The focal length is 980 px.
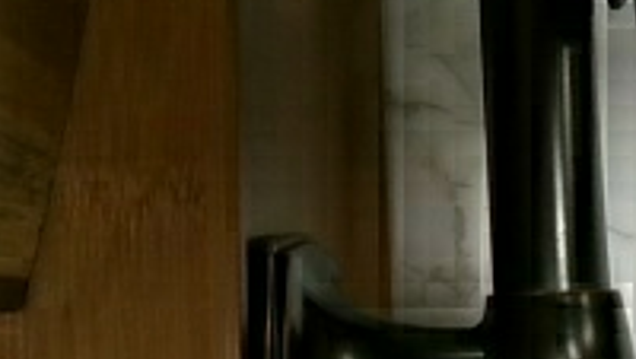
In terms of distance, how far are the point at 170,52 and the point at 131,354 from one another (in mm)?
45

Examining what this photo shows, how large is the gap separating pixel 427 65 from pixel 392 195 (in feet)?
0.118

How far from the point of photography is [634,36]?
25.4 cm

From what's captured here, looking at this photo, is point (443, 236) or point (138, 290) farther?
point (443, 236)

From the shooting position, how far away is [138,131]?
15.1 centimetres

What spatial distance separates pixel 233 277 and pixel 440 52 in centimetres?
13.0

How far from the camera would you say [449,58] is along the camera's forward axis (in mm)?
259

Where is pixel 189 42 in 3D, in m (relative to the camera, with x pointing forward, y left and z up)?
(0.150, 0.019, 0.020)

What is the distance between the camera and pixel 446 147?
257mm

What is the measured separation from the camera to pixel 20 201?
0.481ft

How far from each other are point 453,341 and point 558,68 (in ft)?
0.162

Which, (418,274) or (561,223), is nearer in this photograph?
(561,223)

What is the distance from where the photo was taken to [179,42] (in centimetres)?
15.0

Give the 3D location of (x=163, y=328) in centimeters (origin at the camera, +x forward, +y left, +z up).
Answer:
(14.9, 2.3, -2.2)

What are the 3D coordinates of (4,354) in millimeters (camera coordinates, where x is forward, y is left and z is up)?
(153, 46, -26)

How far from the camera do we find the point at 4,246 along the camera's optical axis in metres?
0.146

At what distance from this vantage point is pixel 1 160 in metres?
0.140

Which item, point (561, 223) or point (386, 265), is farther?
point (386, 265)

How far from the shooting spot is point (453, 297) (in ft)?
0.837

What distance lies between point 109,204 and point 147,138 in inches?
0.45
